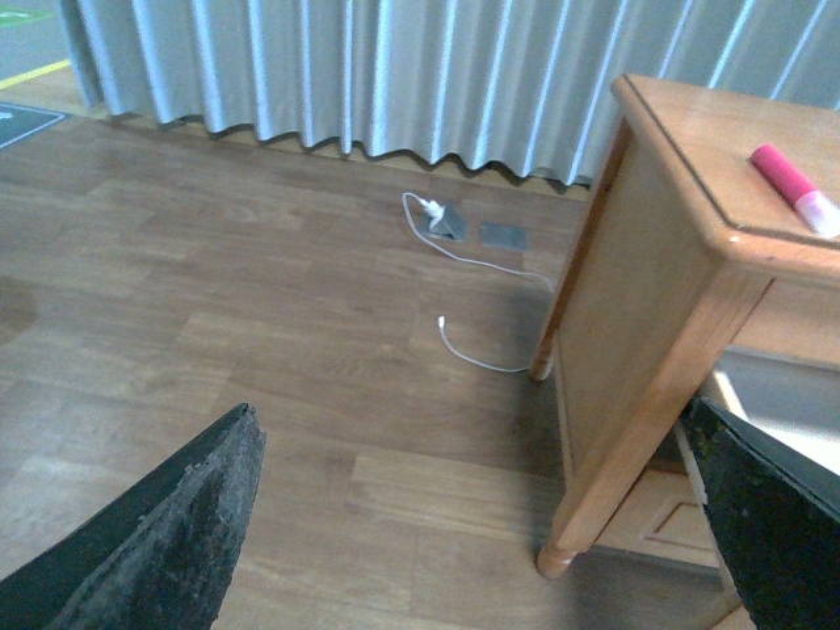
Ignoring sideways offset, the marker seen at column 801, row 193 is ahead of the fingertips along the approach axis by 27.9 centimeters.
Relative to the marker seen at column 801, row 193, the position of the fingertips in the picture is lower.
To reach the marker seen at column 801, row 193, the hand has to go right.
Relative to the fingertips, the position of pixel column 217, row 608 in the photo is lower.
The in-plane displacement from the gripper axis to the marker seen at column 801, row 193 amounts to 25.6 centimeters to the right and 3.6 centimeters down.
